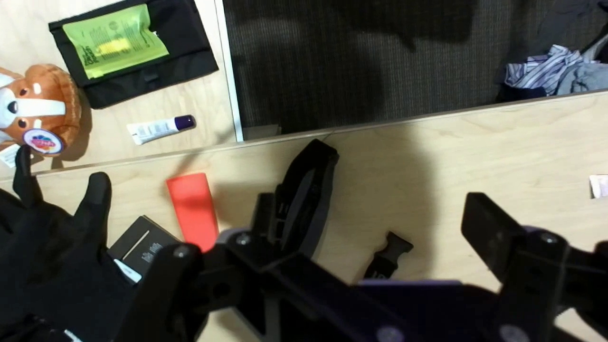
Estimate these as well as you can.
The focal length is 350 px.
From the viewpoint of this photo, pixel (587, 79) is 100 cm away.
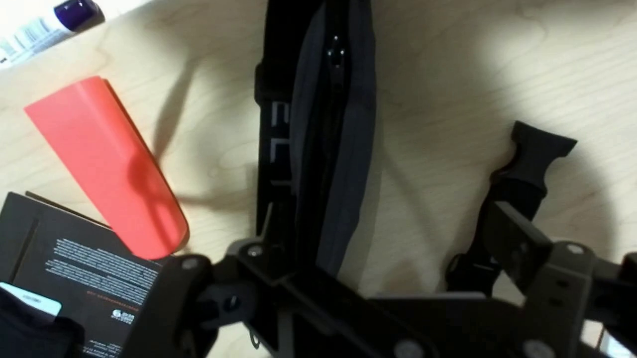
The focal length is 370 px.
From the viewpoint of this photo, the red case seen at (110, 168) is 21 cm away.
